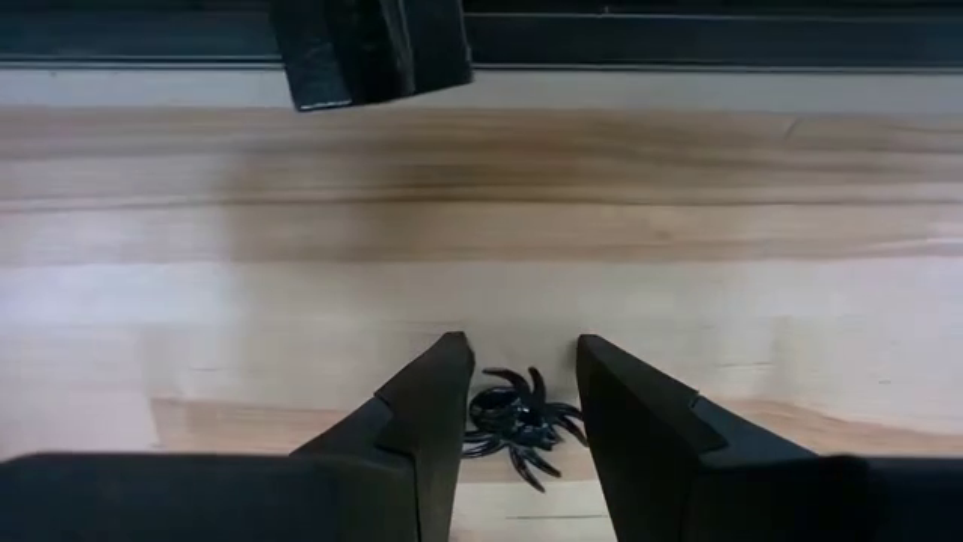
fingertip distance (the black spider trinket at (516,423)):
1.4 cm.
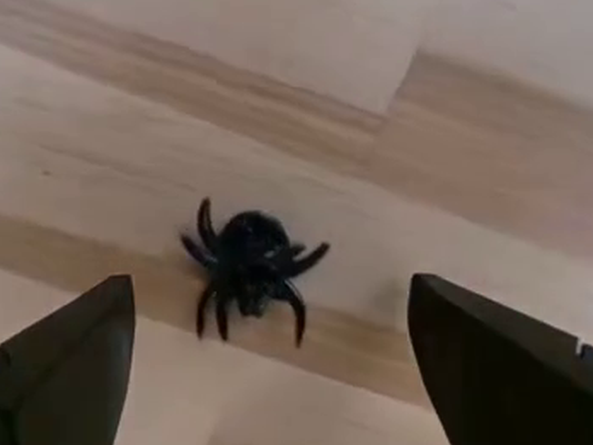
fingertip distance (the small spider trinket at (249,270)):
0.9 cm.
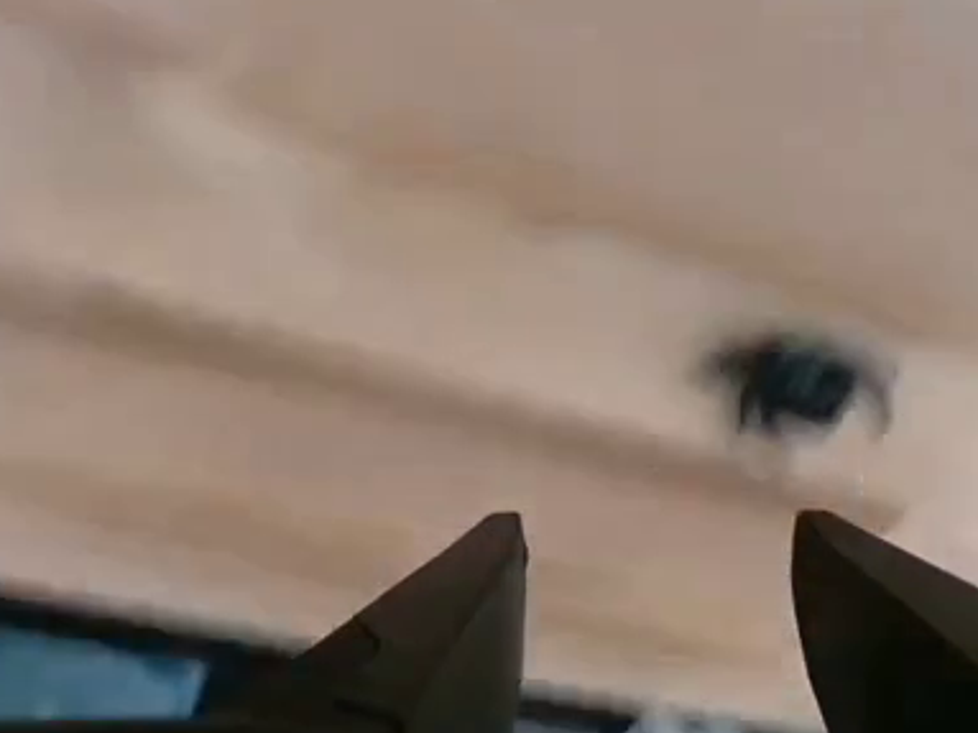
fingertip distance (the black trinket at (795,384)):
4.0 cm.
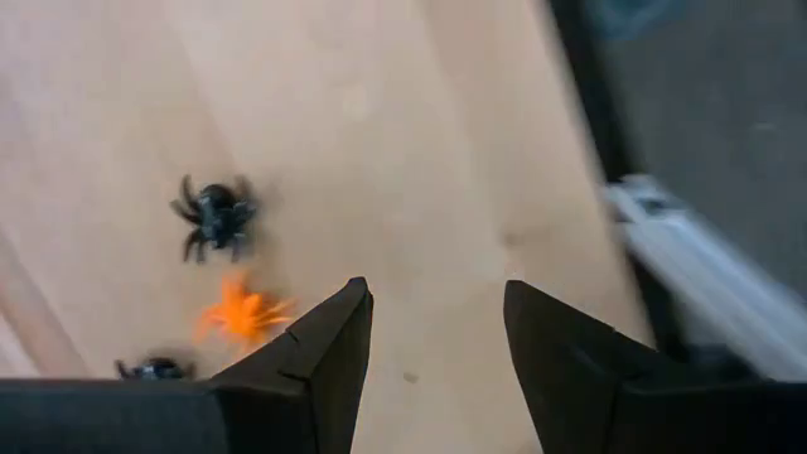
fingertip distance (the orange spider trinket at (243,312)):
8.3 cm.
